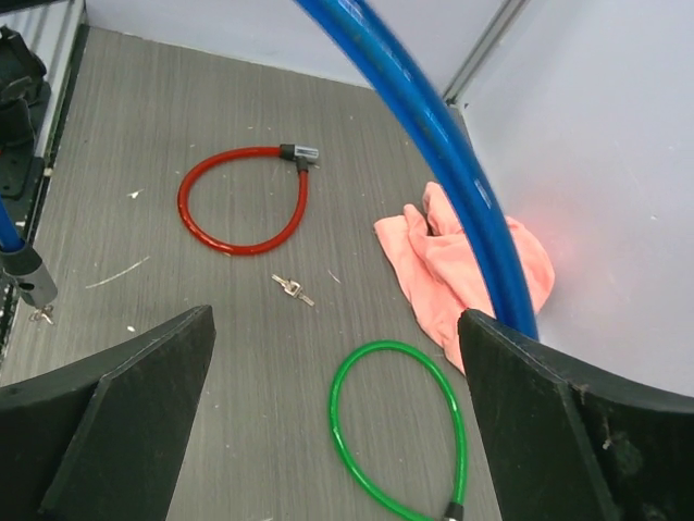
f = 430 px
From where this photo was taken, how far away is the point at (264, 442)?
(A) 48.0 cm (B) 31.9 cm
A
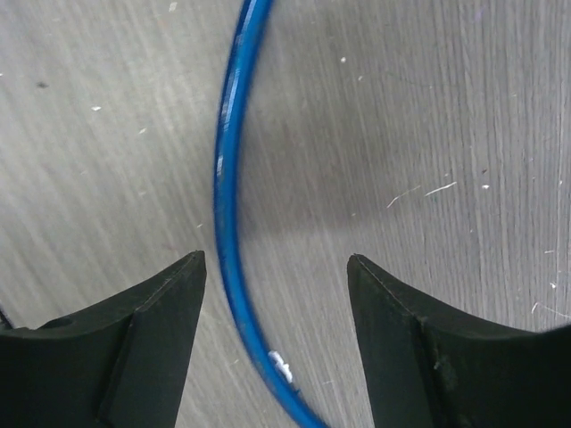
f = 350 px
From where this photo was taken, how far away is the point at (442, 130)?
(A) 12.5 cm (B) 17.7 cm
B
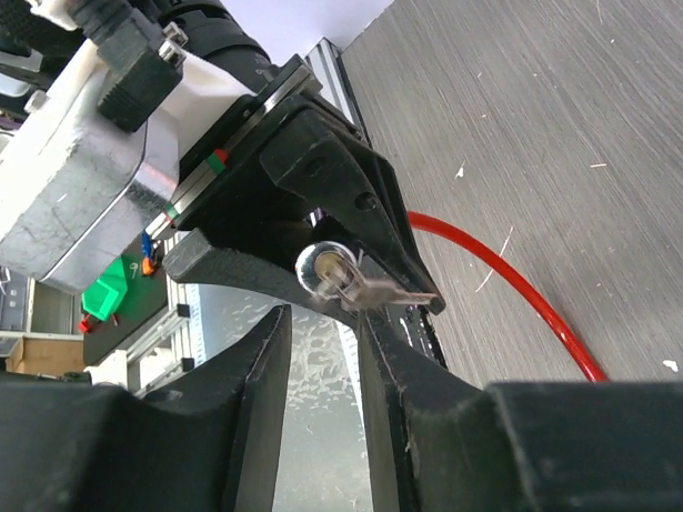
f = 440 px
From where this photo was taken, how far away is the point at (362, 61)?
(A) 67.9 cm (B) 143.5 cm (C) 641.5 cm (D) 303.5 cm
A
